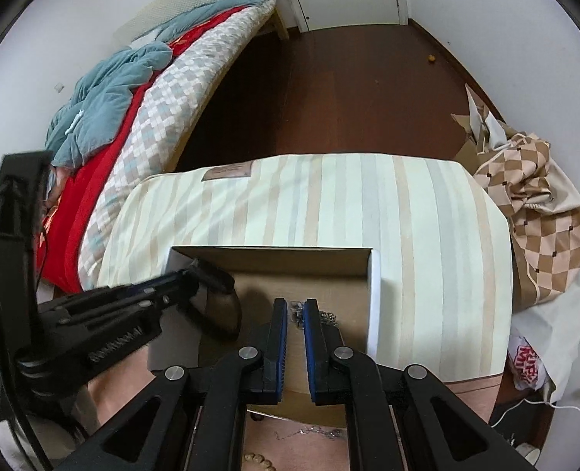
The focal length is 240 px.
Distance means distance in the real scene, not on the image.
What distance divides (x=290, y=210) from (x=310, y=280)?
8.1 centimetres

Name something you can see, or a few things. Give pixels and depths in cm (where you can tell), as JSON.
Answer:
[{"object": "checked bag", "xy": [540, 222]}, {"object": "bead bracelet", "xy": [266, 465]}, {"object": "open cardboard box", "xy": [374, 300], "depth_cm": 13.1}, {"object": "thin silver chain", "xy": [308, 433]}, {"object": "black watch", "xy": [223, 311], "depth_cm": 23.3}]

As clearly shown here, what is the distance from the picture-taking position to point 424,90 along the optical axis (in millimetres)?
849

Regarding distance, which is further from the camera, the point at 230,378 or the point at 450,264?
the point at 450,264

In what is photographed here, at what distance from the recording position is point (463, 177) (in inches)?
7.99

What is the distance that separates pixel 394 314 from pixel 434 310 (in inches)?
1.49

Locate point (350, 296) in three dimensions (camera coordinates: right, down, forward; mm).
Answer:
(54, 54, 202)

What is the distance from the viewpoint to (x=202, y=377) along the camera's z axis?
65 millimetres

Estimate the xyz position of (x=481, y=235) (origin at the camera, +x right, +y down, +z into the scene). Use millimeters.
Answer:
(186, -2, 176)

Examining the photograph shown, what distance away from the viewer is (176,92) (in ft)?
1.666

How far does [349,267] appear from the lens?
18.7 cm

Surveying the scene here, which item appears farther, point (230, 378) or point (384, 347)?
point (384, 347)

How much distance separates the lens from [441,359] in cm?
15.6

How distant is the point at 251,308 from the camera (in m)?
0.224

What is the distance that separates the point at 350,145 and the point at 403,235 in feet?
2.342

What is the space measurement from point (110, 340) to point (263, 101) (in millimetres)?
1271

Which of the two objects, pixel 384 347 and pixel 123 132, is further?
pixel 123 132

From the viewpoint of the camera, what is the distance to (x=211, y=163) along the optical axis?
3.302 ft
